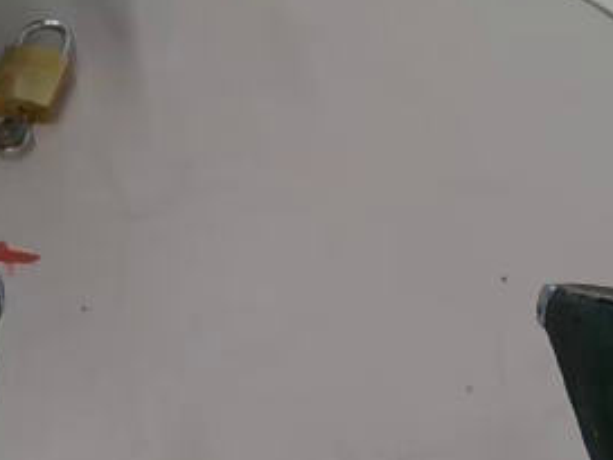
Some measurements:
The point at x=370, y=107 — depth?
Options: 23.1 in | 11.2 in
11.2 in
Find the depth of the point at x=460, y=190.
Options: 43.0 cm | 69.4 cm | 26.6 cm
26.6 cm
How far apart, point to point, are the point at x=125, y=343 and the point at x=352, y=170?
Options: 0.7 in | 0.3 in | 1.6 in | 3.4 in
3.4 in
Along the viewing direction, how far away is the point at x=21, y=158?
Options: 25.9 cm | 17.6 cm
25.9 cm
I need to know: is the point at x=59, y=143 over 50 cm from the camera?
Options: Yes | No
No
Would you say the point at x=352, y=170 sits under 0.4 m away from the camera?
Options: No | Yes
Yes
